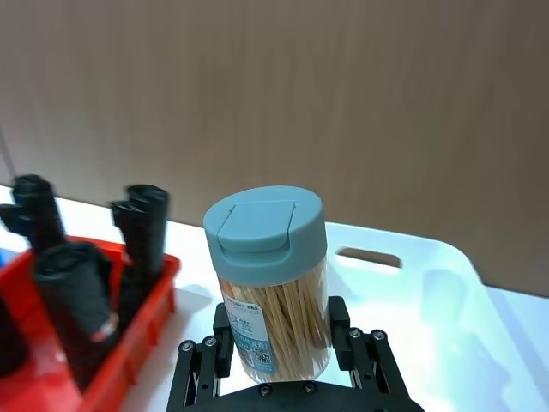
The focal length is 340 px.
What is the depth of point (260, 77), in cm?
43.3
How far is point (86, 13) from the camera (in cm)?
44.3
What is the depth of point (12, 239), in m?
0.513
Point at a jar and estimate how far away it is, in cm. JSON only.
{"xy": [266, 232], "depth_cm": 11.0}
